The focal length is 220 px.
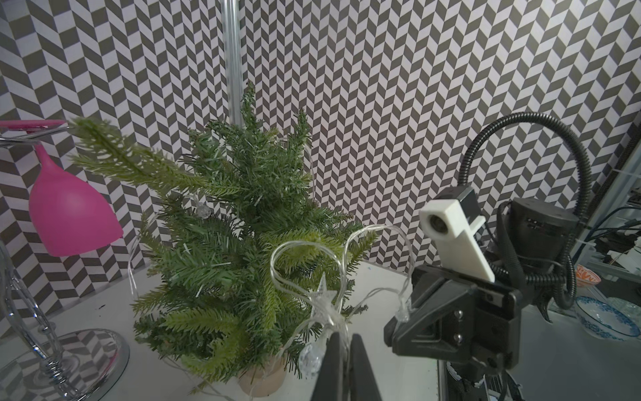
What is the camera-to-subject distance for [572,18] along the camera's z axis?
1.420ft

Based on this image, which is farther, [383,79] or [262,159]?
[383,79]

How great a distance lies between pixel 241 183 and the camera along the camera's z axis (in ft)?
0.72

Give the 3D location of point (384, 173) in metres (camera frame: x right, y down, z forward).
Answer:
(0.166, -0.082, 0.649)

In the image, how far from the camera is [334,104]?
0.63 metres

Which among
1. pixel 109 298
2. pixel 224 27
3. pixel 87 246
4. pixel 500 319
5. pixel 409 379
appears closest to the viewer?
pixel 500 319

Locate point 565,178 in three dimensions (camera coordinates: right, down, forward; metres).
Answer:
(0.547, -0.056, 0.513)

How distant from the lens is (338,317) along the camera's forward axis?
0.09m

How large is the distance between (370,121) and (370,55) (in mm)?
147

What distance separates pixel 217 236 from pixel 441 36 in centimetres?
60.1

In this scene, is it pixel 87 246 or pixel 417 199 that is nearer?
pixel 87 246

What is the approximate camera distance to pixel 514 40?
18.47 inches

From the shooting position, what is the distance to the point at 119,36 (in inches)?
17.08

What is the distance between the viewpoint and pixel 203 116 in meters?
0.65

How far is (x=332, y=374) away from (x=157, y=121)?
0.67 meters

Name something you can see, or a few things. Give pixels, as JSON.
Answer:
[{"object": "clear star", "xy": [323, 295]}]

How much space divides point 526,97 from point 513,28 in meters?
0.14

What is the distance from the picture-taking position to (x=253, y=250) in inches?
8.47
